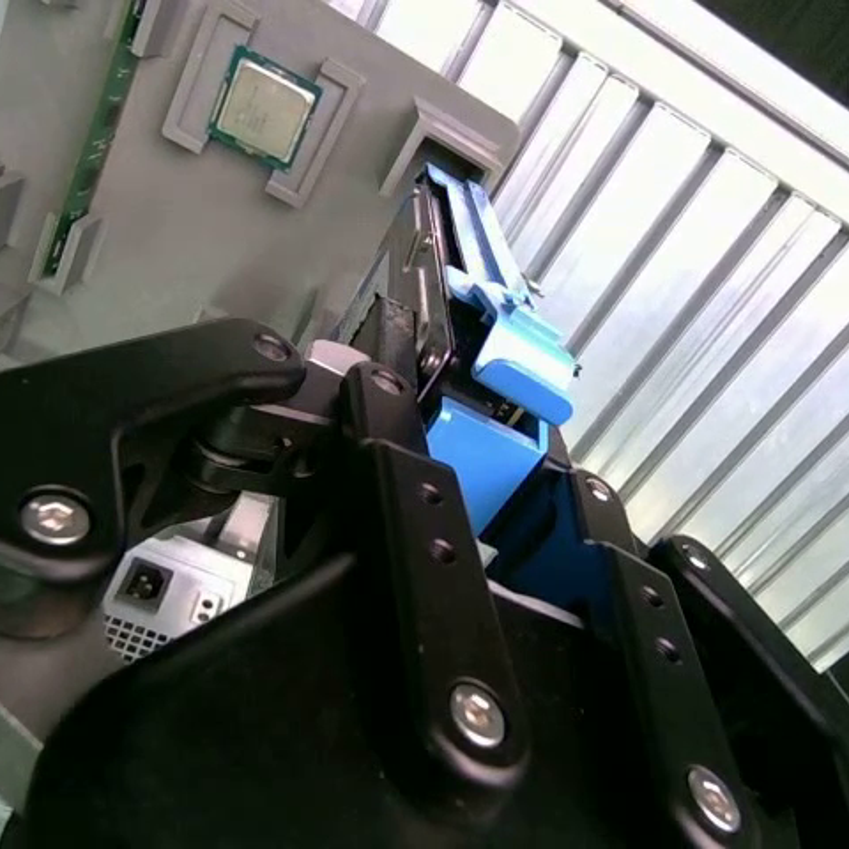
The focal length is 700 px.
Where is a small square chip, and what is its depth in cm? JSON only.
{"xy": [264, 110], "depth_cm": 28.3}
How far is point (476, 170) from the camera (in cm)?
29.2
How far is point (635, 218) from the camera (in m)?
0.325
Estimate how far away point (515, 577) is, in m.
0.122
